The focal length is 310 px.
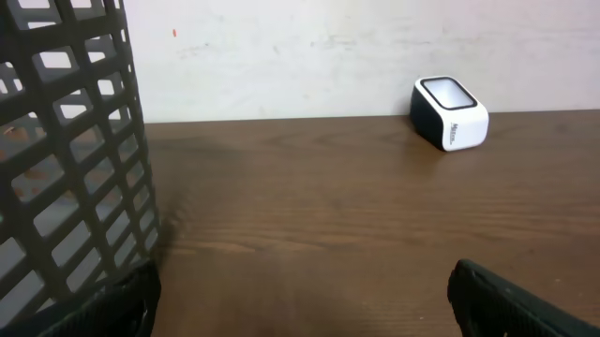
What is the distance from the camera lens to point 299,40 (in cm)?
52.9

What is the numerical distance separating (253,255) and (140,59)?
0.431 metres

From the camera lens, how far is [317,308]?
265 mm

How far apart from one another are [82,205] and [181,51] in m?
0.430

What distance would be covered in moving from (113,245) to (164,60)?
426mm

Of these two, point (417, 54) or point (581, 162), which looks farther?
point (417, 54)

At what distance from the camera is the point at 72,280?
17.6 centimetres

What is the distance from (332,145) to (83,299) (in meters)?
0.459

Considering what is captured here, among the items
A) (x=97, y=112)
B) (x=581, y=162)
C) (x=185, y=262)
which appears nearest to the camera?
(x=97, y=112)

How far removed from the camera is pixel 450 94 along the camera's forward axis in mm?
490

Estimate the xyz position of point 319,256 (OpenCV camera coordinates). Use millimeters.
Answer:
(16, 90, 314)

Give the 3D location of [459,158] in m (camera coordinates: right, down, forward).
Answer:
(0.243, -0.016, 0.471)

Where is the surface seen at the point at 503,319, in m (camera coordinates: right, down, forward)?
(0.047, 0.035, 0.070)

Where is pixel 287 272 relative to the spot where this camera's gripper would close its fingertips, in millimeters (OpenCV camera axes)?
(-15, 68, 201)

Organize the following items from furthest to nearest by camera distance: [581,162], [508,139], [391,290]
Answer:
[508,139]
[581,162]
[391,290]

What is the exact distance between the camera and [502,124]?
0.573 metres

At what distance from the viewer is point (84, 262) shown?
0.605ft

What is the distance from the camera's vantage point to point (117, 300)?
0.078 metres

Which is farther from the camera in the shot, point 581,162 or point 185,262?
point 581,162

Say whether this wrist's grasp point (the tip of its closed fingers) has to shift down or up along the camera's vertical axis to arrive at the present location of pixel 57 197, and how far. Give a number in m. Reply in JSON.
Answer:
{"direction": "up", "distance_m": 0.019}

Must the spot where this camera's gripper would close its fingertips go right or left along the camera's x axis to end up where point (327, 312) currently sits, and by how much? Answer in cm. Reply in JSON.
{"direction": "right", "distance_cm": 2.2}

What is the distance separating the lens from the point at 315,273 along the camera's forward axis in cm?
29.6

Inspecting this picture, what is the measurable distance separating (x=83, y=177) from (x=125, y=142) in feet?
0.177

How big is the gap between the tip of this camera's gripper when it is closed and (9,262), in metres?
0.142

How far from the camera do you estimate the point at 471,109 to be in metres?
0.463

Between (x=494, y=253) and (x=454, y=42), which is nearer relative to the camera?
(x=494, y=253)

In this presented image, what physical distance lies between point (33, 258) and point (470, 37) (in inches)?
25.52
